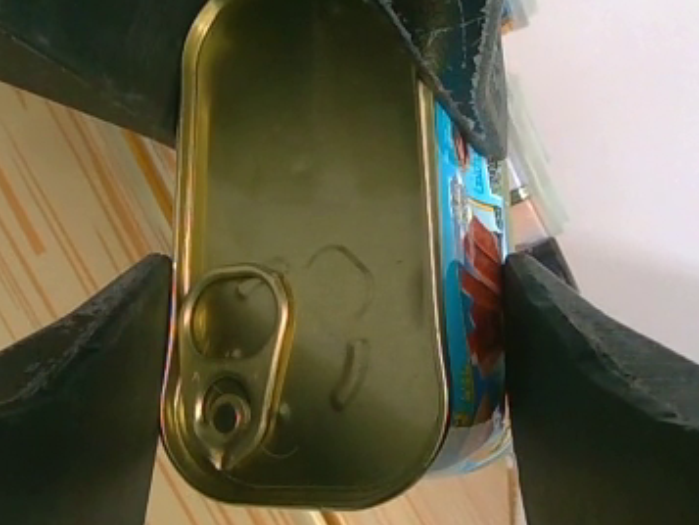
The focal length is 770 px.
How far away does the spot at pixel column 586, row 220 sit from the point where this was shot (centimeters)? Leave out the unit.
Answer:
69.2
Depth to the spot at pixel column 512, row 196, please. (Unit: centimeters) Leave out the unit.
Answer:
30.9
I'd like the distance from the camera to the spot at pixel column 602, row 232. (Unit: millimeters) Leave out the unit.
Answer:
693
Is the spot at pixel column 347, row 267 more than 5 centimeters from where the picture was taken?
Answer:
yes
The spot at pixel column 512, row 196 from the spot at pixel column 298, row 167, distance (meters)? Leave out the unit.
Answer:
0.188
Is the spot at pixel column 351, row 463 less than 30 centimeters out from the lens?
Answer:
yes
